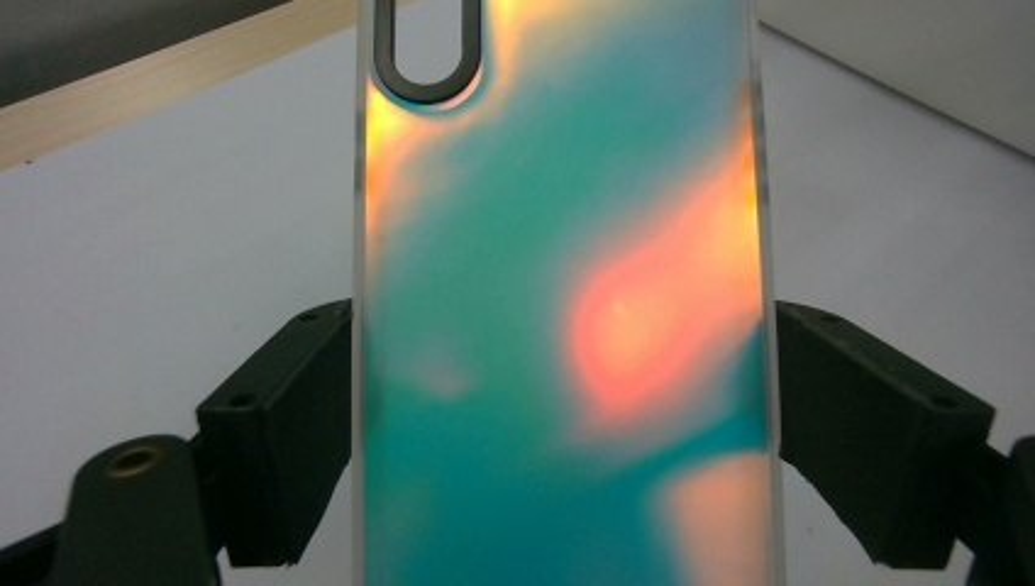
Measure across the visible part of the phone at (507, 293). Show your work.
Physical size ≈ 6.2 cm
Edge pixels: (357, 293), (767, 293)
Size in the image = 767 − 357 = 410 px
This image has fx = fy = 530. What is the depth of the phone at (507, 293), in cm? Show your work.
Depth = focal length × physical size / size in the image = 530 × 6.2 / 410 = 8.0 cm
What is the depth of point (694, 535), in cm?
8.1
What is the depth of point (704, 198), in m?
0.080
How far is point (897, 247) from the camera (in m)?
0.239
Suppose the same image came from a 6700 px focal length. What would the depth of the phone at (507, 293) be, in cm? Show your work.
Depth = focal length × physical size / size in the image = 6700 × 6.2 / 410 = 101.3 cm
